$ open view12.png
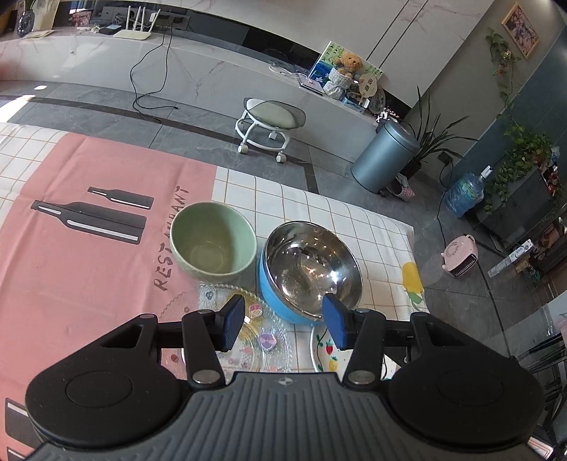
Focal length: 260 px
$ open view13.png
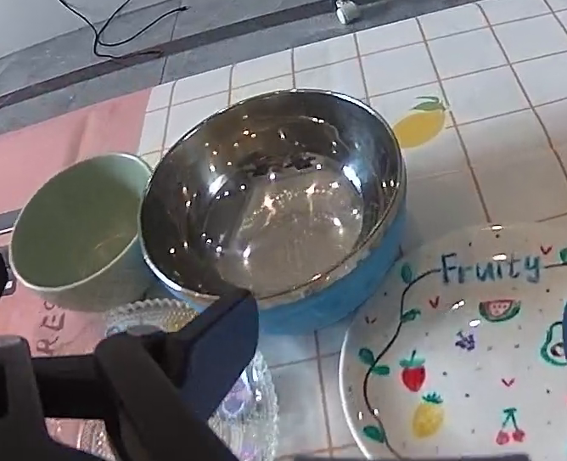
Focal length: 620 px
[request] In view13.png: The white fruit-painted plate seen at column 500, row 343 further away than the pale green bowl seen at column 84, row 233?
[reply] no
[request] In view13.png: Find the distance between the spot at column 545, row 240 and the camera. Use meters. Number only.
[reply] 0.291
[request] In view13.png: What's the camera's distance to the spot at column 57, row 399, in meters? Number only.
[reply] 0.091
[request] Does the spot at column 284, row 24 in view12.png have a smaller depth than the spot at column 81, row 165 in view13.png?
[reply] no
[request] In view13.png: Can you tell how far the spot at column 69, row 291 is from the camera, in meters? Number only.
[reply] 0.311
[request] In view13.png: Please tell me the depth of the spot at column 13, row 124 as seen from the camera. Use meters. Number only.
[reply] 1.345
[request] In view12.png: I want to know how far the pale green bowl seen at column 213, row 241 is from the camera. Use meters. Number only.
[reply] 0.325
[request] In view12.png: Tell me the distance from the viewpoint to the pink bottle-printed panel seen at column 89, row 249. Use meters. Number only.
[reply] 0.248
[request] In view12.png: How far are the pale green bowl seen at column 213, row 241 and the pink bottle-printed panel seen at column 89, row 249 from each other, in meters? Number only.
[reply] 0.159
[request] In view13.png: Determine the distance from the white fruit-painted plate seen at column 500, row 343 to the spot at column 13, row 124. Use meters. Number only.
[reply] 1.316
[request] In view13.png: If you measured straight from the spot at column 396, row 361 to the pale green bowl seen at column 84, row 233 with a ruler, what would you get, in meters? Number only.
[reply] 0.202
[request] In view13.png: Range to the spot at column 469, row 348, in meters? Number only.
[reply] 0.279
